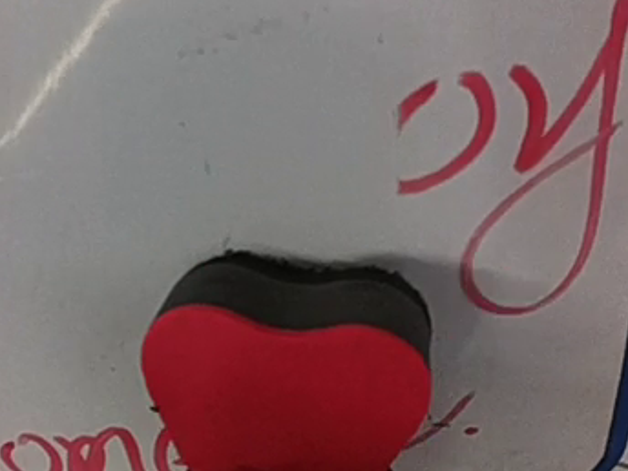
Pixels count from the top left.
[INFO] nearer the camera, the spot at x=313, y=263 or the spot at x=66, y=453: the spot at x=313, y=263
[INFO] the spot at x=617, y=249 distance to camera: 10 cm
[INFO] depth of the spot at x=473, y=400: 12 cm
